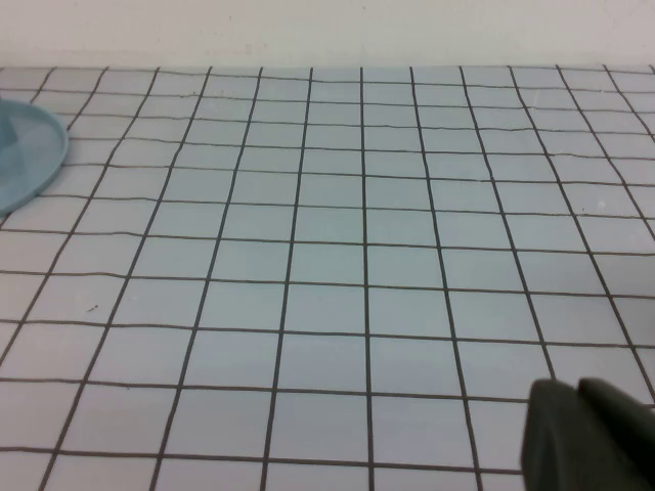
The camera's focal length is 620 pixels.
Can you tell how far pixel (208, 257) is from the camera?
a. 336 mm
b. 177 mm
a
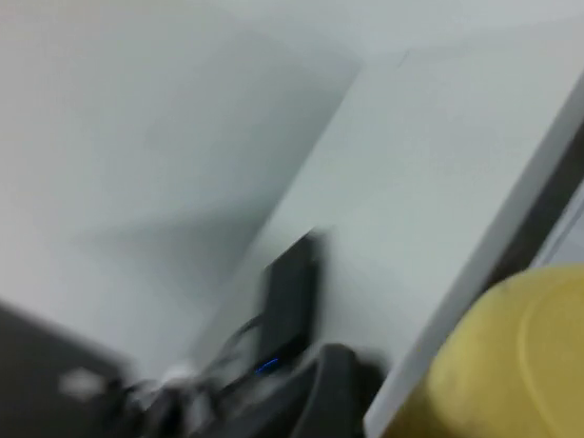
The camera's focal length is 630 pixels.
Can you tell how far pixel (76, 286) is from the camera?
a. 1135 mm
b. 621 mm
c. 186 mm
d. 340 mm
a
